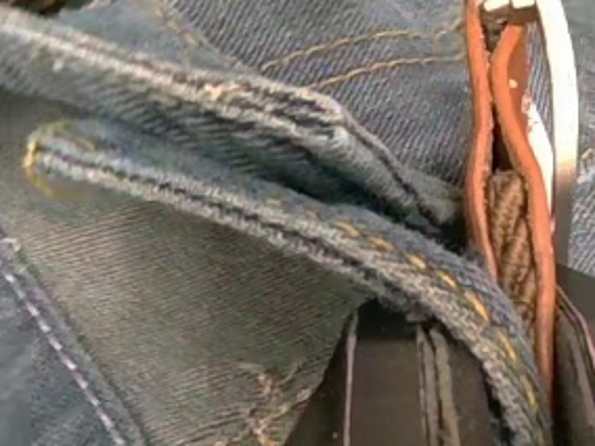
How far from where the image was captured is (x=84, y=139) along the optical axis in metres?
0.092

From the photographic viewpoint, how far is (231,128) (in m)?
0.083

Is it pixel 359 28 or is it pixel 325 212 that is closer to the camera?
pixel 325 212

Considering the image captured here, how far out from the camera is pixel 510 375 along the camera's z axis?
68 millimetres

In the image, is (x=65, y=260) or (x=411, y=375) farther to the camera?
(x=65, y=260)

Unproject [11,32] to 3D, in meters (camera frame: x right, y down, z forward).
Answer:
(-0.029, -0.020, 0.091)

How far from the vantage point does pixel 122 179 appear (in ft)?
0.288

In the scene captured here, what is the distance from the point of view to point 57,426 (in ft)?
0.392

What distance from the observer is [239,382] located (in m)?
0.112

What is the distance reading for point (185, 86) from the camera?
0.083 metres

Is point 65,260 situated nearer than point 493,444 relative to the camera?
No

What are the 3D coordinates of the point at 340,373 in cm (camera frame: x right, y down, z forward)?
(0.4, 1.3, 6.8)

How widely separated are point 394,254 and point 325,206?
0.010m

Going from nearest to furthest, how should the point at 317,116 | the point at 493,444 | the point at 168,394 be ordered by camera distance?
1. the point at 493,444
2. the point at 317,116
3. the point at 168,394

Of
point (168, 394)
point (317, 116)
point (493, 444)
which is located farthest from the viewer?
point (168, 394)

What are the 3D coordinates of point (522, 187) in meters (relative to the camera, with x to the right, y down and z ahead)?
(0.023, -0.004, 0.080)

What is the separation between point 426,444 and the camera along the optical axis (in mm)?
62

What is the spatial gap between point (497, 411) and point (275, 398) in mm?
47

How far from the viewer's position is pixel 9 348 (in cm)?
13.0

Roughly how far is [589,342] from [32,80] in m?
0.064

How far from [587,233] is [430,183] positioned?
3.7 cm
